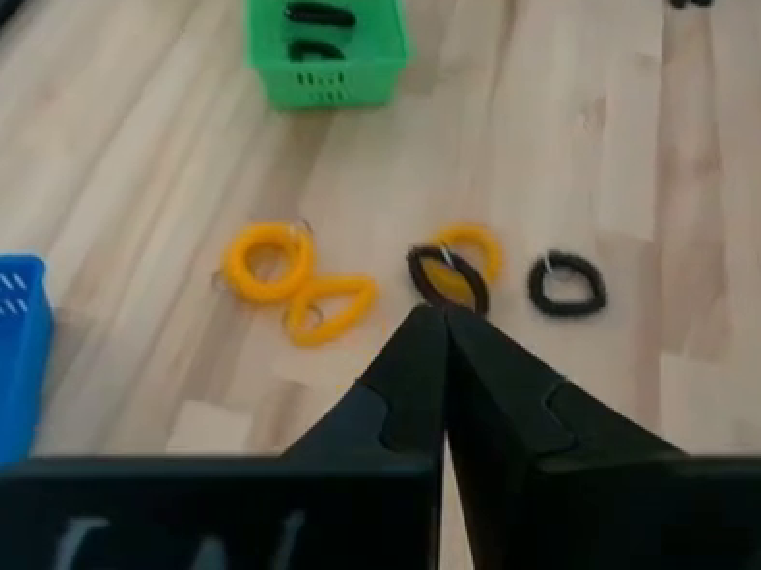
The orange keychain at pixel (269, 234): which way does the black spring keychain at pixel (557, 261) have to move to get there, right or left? left
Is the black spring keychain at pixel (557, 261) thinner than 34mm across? no
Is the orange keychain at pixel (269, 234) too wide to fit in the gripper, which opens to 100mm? no
